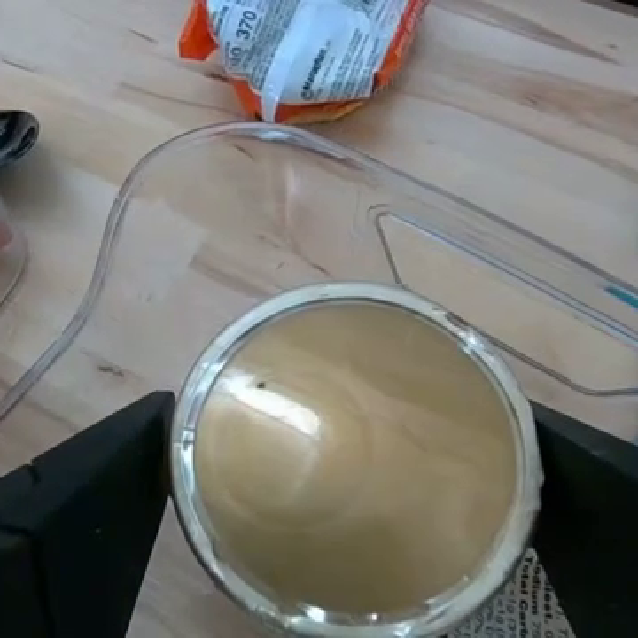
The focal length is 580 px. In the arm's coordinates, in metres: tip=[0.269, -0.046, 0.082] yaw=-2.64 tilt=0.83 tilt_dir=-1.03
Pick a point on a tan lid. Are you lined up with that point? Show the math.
Tan lid: at (351, 442)
Spot straight below the gripper: (344, 419)
Offset right in the image ≈ -0.001 m
Offset up in the image ≈ -0.011 m
Image right, in the arm's axes = (cos(yaw), sin(yaw)) = (cos(-2.64), sin(-2.64)) = (-0.877, -0.481)
Image up, in the arm's axes = (-sin(yaw), cos(yaw)) = (0.481, -0.877)
Move = offset right × image right + offset up × image up = -0.001 × (-0.877, -0.481) + (-0.011) × (0.481, -0.877) = (-0.004, 0.010) m
New position = tip + move = (0.269, -0.046) + (-0.004, 0.010) = (0.265, -0.036) m
Distance to move = √((-0.004)² + 0.010²) = 0.011 m
Lined up (within 0.02 m)? 0.011 < 0.02, so yes
